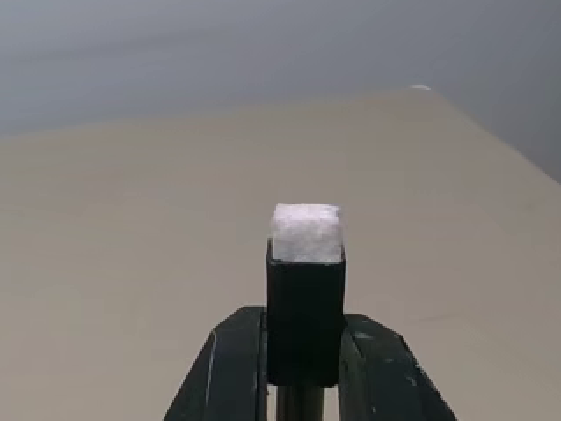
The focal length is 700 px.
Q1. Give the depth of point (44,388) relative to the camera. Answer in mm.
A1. Looks like 432 mm.

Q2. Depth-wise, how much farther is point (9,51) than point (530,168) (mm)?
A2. Around 615 mm, I think.

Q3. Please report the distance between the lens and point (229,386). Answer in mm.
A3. Roughly 97 mm from the viewpoint.

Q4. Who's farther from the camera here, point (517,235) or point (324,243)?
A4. Looks like point (517,235).

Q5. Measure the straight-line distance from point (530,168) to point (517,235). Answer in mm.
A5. My estimate is 161 mm.

